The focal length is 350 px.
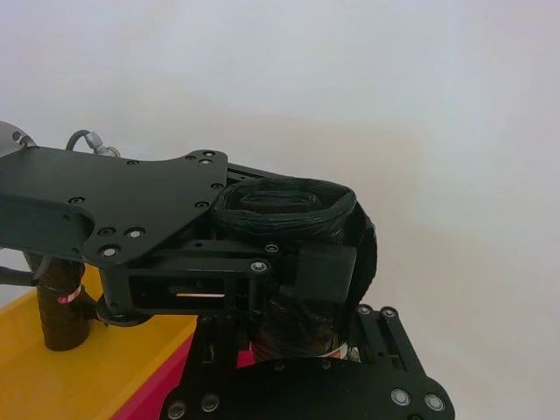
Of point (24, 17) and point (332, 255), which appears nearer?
point (332, 255)

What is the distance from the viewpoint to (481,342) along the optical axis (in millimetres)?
270

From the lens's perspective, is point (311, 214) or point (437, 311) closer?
point (311, 214)

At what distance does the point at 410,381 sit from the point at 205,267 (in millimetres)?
73

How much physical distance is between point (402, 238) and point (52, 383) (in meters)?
0.394

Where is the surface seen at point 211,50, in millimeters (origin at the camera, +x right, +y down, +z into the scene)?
(-55, -131, 281)

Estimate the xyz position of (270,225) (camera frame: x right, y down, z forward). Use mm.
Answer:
(-3, 5, 123)

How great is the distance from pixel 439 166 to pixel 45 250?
22.6cm

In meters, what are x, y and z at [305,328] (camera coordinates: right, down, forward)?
(0.011, 0.048, 0.141)

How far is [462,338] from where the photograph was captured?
0.277m

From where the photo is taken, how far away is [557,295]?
229mm

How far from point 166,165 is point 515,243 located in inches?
8.90

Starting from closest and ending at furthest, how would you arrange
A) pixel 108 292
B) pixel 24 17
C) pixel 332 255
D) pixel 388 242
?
pixel 108 292 < pixel 332 255 < pixel 388 242 < pixel 24 17

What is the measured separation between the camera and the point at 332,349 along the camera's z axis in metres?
0.146

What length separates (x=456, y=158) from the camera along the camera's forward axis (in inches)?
8.83

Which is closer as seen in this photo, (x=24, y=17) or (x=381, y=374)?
(x=381, y=374)

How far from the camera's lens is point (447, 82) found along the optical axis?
210 millimetres

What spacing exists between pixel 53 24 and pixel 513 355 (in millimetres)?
523

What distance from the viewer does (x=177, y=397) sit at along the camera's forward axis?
98 millimetres

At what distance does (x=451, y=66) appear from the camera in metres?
0.206

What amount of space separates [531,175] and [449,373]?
186 millimetres

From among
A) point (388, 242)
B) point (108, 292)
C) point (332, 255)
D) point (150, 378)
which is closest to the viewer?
point (108, 292)

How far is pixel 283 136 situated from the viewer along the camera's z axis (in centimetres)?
28.0
